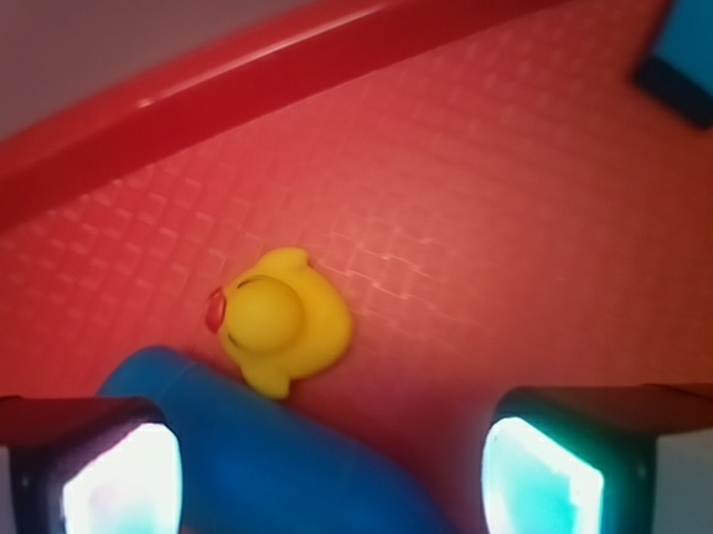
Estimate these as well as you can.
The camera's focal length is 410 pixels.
[request] Estimate the camera's range to the point at column 497, row 315. (Unit: centimeters) Leave out the unit.
[reply] 11.7
[request] camera to the point at column 31, row 285 distance pls
(Unit: centimeters) Leave out the unit.
[reply] 11.7
[request] For this image, determine the depth of the point at column 72, row 336. (Unit: centimeters) Leave out the unit.
[reply] 11.5
[request] Measure the point at column 497, row 315 to the point at column 664, row 297, straight line. (Unit: centimeters) Leave out the unit.
[reply] 4.9
[request] I'd like the distance from the camera to the point at column 440, row 460. (Unit: centimeters) Leave out the unit.
[reply] 11.1
[request] What's the depth of the point at column 664, row 297 in this frame? (Unit: centimeters) Leave out the unit.
[reply] 11.7
[request] how far between the point at column 284, row 9 and the point at column 430, row 392
(Unit: centimeters) Leave out the unit.
[reply] 12.1
[request] Quick one: depth of the point at column 284, row 9? (Unit: centimeters) Leave out the unit.
[reply] 12.1
